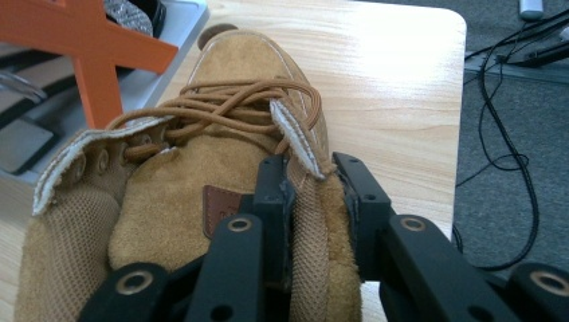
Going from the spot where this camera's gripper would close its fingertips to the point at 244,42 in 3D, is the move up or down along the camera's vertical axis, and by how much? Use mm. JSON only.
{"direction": "up", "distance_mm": 94}

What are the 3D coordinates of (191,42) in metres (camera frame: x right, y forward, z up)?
(-0.104, 0.327, 0.133)

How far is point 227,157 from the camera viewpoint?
14.9 centimetres

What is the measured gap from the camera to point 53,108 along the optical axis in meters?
0.295

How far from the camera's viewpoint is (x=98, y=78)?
0.225 meters

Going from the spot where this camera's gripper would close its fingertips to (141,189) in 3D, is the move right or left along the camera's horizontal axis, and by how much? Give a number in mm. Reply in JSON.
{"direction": "left", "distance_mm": 65}

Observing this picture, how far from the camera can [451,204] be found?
0.213 metres

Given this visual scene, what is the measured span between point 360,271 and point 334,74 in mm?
234

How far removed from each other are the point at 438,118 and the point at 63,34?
0.941 ft

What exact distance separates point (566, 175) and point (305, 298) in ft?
3.738

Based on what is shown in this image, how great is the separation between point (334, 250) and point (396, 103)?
0.214 meters

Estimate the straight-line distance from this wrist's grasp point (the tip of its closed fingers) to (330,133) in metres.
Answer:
0.147

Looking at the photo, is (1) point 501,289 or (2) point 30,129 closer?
(1) point 501,289

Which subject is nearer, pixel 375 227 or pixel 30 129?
pixel 375 227

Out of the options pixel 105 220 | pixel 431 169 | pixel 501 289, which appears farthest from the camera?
pixel 431 169

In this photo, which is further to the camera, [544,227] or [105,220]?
[544,227]

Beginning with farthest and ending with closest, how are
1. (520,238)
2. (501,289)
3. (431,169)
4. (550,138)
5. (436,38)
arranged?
(550,138)
(520,238)
(436,38)
(431,169)
(501,289)

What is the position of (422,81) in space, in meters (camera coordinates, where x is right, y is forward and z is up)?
(0.126, 0.265, 0.072)

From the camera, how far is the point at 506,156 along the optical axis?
90.1 cm

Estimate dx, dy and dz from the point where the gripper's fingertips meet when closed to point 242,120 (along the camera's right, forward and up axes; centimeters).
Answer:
(-3.2, 5.1, 2.9)

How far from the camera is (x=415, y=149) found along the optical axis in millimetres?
236

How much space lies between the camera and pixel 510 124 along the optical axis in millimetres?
942

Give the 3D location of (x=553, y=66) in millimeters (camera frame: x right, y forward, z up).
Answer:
(935, 1006, 326)

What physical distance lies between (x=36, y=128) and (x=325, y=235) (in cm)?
29.2

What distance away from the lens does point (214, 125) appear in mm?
160

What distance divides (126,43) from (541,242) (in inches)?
41.10

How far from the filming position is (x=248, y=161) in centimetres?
15.2
